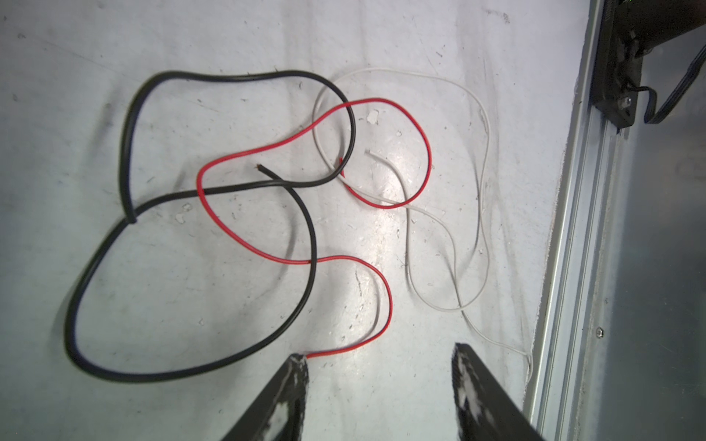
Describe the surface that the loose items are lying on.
a scuffed, whitish flat surface
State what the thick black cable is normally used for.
carrying electricity or signals
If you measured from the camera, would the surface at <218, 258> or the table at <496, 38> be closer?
the surface at <218, 258>
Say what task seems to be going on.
A gripper appears to be getting ready to pick up or sort loose wires.
